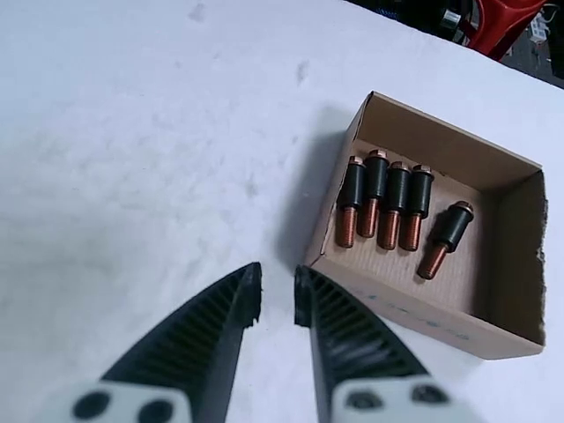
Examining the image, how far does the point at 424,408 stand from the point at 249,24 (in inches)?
14.52

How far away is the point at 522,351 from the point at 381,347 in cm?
19.0

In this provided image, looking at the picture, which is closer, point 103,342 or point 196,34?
point 103,342

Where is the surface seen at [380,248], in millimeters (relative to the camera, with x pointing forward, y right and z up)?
(288, 74, -30)

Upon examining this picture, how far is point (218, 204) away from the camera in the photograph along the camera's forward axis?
28.9 cm

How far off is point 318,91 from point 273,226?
0.141 m

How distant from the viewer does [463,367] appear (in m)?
0.266

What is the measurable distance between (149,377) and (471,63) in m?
0.433

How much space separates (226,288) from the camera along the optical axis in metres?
0.118

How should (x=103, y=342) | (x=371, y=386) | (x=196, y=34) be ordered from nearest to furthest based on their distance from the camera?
(x=371, y=386) → (x=103, y=342) → (x=196, y=34)

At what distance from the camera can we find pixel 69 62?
32.2cm

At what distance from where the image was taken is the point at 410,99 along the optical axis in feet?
1.216

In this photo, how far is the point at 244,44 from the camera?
0.364 metres

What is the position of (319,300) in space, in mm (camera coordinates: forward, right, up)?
(113, 12, -27)

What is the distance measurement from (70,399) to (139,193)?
219 millimetres

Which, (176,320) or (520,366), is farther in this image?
(520,366)

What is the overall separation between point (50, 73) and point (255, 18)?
7.29 inches

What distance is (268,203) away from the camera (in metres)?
0.296

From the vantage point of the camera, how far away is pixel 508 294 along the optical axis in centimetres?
27.7

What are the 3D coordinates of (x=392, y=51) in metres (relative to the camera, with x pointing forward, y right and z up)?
(0.393, 0.112, 0.151)

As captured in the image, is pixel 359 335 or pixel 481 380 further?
pixel 481 380

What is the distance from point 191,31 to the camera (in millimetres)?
360

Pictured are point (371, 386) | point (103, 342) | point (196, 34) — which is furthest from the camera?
point (196, 34)
